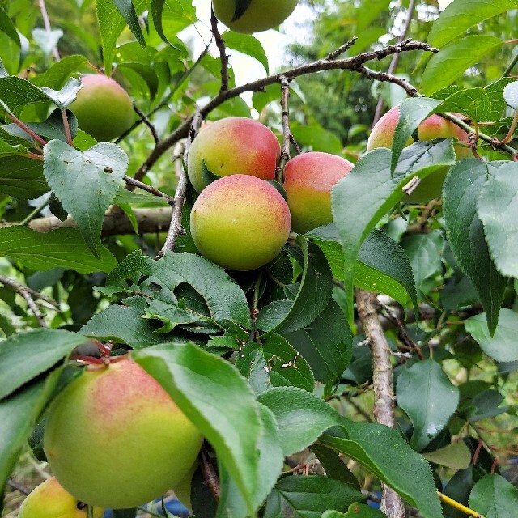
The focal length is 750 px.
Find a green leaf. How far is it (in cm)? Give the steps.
Pixel: (378, 195)
Edge pixels: (347, 316), (420, 142)
Size in pixels = √((420 - 347)² + (316 - 142)²) = 189 px
Physical size ≈ 6.8 cm
Distance from the camera = focal length × physical size / size in pixels = 750 × 6.8 / 189 = 27.0 cm
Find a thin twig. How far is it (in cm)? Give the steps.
Pixel: (291, 74)
Edge pixels: (133, 176), (427, 44)
Size in pixels = √((427 - 133)² + (176 - 44)²) = 322 px
Physical size ≈ 17.2 cm
Distance from the camera = focal length × physical size / size in pixels = 750 × 17.2 / 322 = 40.1 cm
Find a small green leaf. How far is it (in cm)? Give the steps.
Pixel: (212, 407)
Edge pixels: (168, 344), (254, 511)
Size in pixels = √((254 - 168)² + (511 - 344)²) = 188 px
Physical size ≈ 5.6 cm
Distance from the camera = focal length × physical size / size in pixels = 750 × 5.6 / 188 = 22.3 cm
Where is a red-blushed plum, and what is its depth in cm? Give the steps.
Pixel: (118, 437)
Edge pixels: (50, 409), (191, 464)
Size in pixels = √((191 - 50)² + (464 - 409)²) = 151 px
Physical size ≈ 5.0 cm
Distance from the camera = focal length × physical size / size in pixels = 750 × 5.0 / 151 = 24.8 cm
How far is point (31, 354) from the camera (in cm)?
24.3
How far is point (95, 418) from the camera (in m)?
0.25
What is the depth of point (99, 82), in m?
0.51
